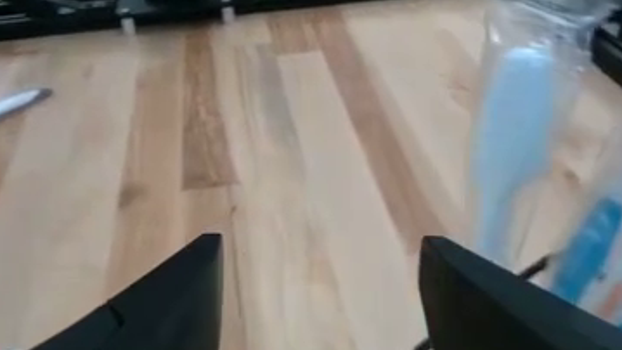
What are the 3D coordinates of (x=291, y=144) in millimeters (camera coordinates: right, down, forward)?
(-15, -23, 421)

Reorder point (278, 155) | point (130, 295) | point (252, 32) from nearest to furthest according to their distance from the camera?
1. point (130, 295)
2. point (278, 155)
3. point (252, 32)

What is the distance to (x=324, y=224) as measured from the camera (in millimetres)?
356

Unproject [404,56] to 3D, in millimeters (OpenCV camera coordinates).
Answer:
(86, -110, 527)

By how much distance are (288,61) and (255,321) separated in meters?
0.29

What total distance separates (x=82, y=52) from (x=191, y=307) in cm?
53.7

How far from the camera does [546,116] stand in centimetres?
12.2

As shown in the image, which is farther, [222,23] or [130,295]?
[222,23]

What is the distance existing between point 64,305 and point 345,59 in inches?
12.98

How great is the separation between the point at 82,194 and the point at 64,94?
15.1 cm

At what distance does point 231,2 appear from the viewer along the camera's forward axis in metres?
0.59

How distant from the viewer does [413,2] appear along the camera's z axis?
62.3 cm

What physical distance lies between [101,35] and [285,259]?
0.38m

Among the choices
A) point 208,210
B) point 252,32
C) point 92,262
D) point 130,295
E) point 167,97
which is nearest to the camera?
point 130,295

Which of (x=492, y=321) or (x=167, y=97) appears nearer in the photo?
(x=492, y=321)

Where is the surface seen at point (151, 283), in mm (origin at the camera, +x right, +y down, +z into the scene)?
(-23, 16, 81)

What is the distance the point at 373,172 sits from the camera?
39.6 cm

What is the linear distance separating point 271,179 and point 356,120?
0.315 feet

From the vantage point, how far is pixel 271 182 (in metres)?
0.39

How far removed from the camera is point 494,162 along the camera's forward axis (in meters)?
0.13

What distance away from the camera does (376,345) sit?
0.29 meters

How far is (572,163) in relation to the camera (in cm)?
39.9

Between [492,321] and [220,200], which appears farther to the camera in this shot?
[220,200]
